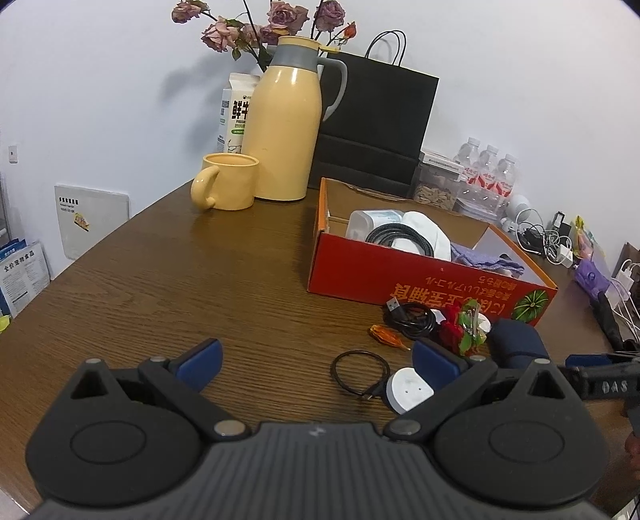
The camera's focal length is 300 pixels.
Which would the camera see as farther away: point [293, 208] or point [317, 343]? Point [293, 208] is the more distant one.
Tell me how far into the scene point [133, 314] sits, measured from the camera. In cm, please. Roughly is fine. Depth: 23cm.
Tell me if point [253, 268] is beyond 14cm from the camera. yes
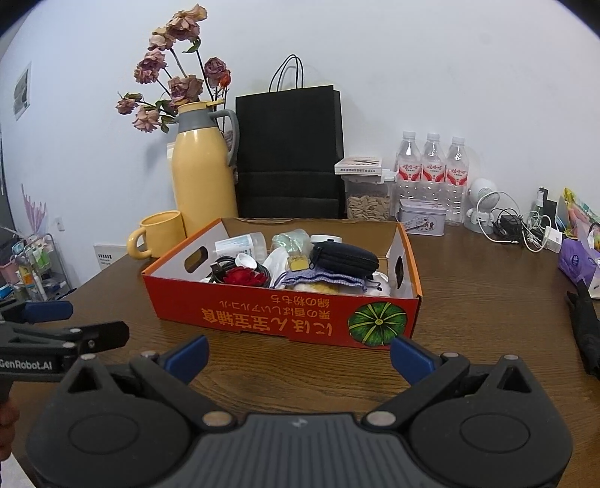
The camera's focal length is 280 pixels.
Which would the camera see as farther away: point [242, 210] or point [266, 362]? Point [242, 210] is the more distant one.
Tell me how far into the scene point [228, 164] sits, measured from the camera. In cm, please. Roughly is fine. Depth: 54cm.
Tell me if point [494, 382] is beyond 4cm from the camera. yes
